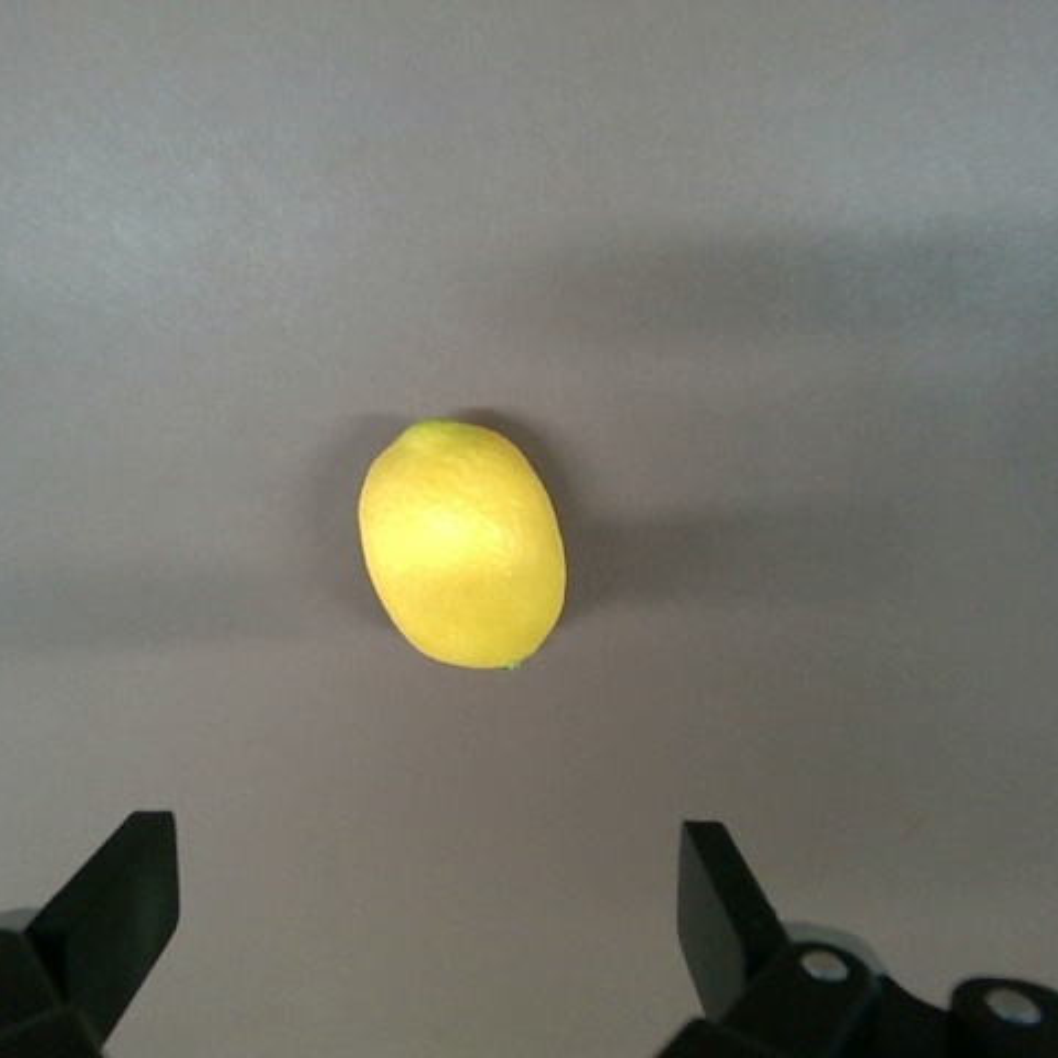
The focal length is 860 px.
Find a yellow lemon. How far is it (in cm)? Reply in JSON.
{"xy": [461, 545], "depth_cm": 25.6}
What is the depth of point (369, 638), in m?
0.327
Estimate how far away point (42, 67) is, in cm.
26.6
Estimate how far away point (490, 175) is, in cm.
27.5
